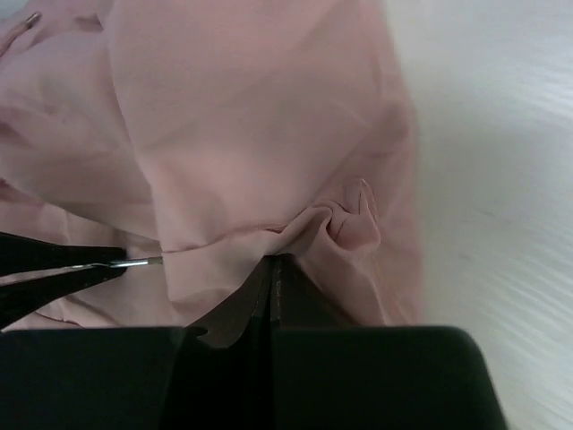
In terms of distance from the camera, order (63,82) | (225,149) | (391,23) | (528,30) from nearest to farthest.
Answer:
(528,30) < (391,23) < (225,149) < (63,82)

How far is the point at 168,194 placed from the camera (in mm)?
150

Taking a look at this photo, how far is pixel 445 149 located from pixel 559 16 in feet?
0.154

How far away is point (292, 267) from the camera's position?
5.04 inches

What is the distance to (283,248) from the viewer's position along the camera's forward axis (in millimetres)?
145

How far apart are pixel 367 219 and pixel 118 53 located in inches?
4.89

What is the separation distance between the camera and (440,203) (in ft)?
0.417

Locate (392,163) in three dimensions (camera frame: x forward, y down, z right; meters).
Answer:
(0.133, -0.020, 0.039)

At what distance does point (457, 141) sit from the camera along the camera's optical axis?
0.121 m

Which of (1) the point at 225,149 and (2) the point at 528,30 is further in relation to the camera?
(1) the point at 225,149

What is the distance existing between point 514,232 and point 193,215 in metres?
0.120

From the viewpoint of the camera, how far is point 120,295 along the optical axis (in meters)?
0.194

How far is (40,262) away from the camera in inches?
5.69

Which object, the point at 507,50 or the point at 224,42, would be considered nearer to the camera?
the point at 507,50

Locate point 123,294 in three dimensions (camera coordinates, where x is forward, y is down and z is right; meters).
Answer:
(0.193, 0.042, -0.091)

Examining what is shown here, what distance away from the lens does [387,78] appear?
0.428 ft

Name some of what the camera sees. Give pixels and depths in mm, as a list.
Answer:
- trousers (251, 116): 144 mm

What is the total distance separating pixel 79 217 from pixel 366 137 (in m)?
0.163
